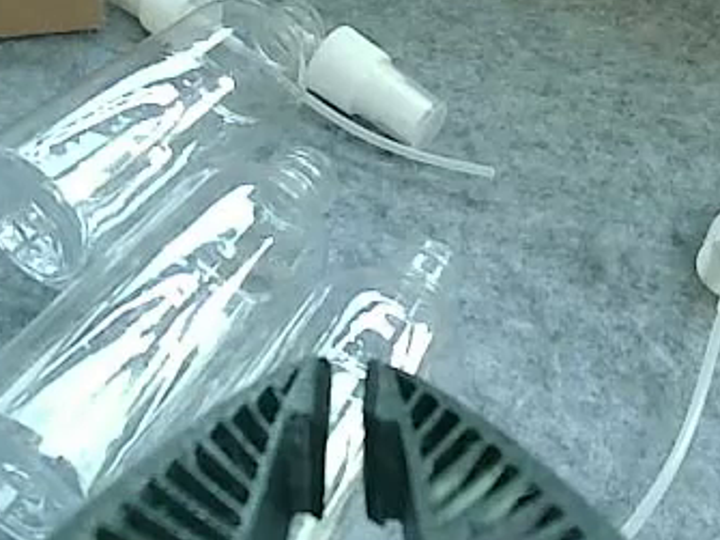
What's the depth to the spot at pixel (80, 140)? 0.230m
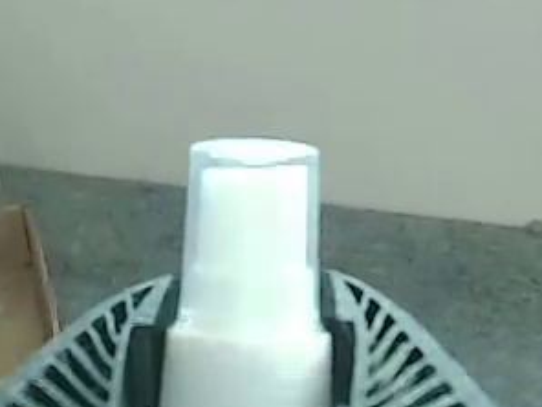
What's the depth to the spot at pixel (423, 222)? 0.522m
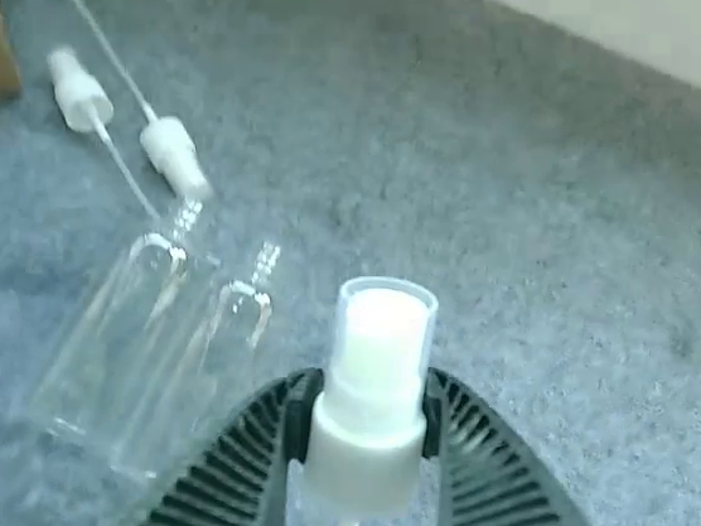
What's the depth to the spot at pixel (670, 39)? 0.399m
